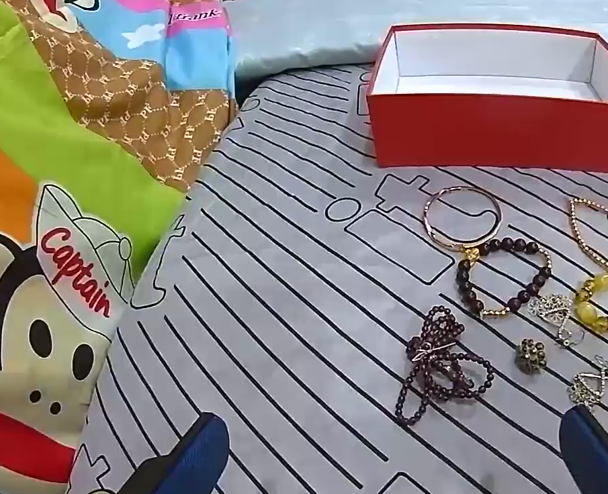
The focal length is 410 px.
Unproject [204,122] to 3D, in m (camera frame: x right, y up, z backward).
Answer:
(-0.125, 0.152, -0.481)

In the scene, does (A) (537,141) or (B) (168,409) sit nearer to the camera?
(B) (168,409)

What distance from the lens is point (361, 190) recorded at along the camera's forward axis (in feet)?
1.02

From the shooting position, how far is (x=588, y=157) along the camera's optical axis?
0.26 metres

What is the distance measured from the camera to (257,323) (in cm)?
25.3

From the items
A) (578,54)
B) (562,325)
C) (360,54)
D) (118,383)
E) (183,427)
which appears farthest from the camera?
(360,54)

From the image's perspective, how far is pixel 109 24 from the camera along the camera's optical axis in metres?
0.47

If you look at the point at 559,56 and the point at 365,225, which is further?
the point at 559,56

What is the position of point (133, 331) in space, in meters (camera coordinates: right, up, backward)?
(-0.126, -0.057, -0.278)

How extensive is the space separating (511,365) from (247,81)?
1.524ft

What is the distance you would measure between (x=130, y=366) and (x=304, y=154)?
0.23 metres

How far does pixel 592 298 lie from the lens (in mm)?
200

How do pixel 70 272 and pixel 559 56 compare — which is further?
pixel 559 56

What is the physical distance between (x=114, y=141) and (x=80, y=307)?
0.20m

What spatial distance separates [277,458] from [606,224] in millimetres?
259

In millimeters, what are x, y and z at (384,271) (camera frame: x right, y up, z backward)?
(50, -15, -254)

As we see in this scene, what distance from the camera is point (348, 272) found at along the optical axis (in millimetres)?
261

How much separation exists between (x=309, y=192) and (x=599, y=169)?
0.23 metres

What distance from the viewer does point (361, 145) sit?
0.35 m

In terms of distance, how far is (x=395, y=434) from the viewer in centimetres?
18.5

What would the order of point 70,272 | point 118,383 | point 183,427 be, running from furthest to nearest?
point 70,272 > point 118,383 > point 183,427

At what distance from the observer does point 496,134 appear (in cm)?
27.3

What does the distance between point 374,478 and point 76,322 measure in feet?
0.76
